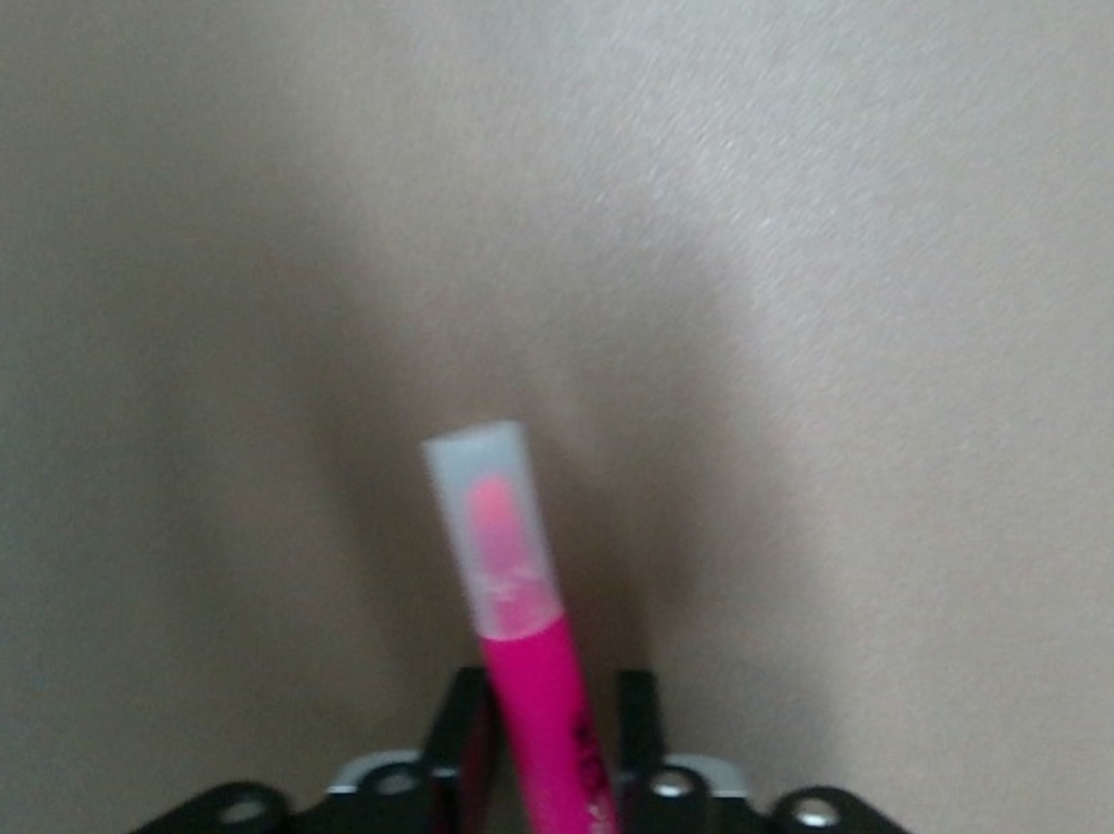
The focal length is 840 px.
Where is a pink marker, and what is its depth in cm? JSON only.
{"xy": [480, 468], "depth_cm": 13.8}
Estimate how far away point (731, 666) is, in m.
0.15
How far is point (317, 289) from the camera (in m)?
0.14
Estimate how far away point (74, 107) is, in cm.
14.2
